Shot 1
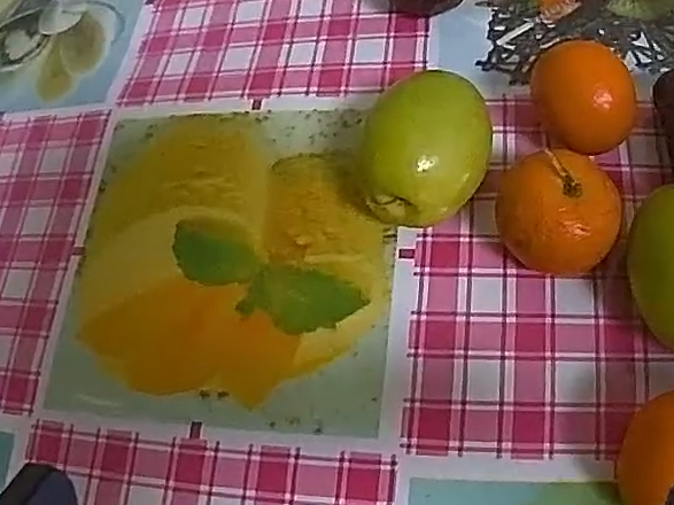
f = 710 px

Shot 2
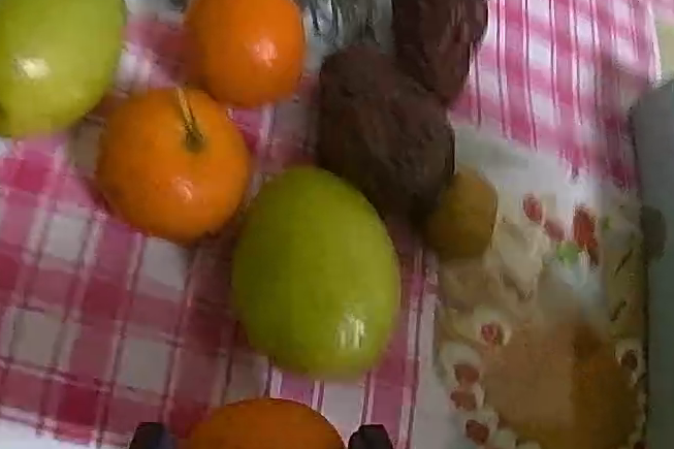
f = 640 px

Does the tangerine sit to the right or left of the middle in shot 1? Right
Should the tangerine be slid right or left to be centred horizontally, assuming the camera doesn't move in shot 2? Right
